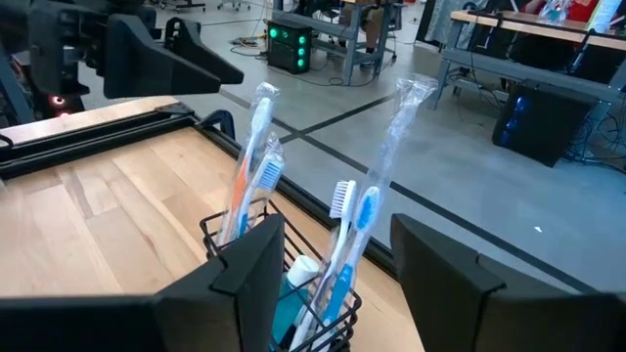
The lateral offset of the toothbrush at pixel (342, 205) from the gripper fingertips is 0.013 metres to the right.
In the pointing direction, the distance still to close between the jaws and the toothbrush at pixel (342, 205) is 0.124 metres.
